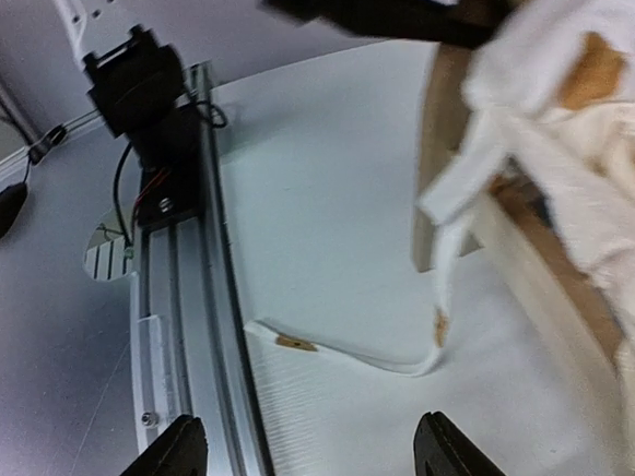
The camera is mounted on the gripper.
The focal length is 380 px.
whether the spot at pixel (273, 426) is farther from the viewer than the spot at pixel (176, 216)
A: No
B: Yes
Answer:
A
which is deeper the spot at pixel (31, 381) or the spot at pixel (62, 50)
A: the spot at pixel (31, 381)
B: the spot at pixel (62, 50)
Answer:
B
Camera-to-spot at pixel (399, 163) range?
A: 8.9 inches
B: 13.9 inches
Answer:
B
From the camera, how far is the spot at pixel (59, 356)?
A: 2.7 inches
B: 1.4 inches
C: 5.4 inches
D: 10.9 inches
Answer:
D
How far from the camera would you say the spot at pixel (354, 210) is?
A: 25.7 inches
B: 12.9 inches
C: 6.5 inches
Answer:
B
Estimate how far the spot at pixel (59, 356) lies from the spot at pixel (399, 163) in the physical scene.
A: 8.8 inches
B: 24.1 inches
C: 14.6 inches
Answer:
C
